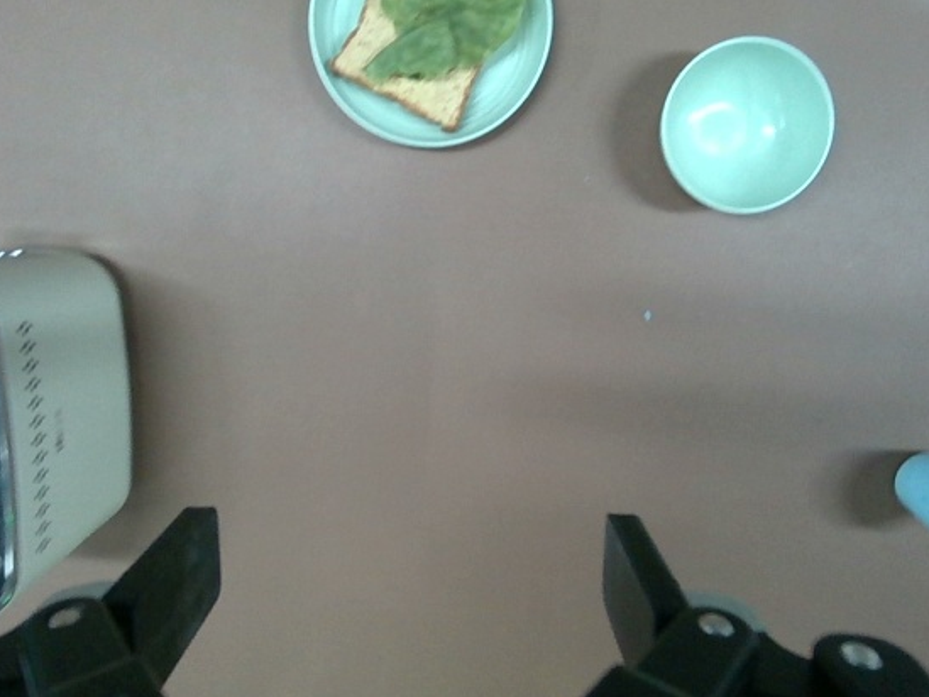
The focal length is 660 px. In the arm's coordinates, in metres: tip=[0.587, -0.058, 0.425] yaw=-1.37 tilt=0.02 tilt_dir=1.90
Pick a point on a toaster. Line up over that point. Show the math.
Toaster: at (17, 361)
Spot straight below the gripper: (451, 328)
Gap right in the image ~ -0.288 m
Gap up in the image ~ 0.003 m
Image right, in the arm's axes = (cos(yaw), sin(yaw)) = (cos(-1.37), sin(-1.37)) = (0.199, -0.980)
Image up, in the arm's axes = (-sin(yaw), cos(yaw)) = (0.980, 0.199)
Move = gap right * image right + gap up * image up = -0.288 * (0.199, -0.980) + 0.003 * (0.980, 0.199) = (-0.054, 0.283) m
Target = tip + move = (0.587, -0.058) + (-0.054, 0.283) = (0.533, 0.225) m
Length of the move = sqrt((-0.054)**2 + 0.283**2) = 0.288 m
Lined up to begin with (within 0.02 m)? 0.288 >= 0.02, so no
